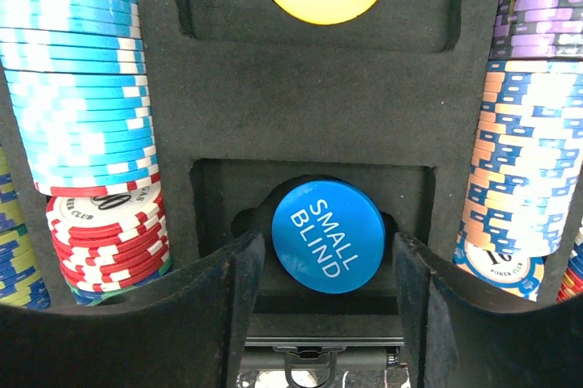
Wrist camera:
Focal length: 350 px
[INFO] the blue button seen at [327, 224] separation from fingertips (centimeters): 2
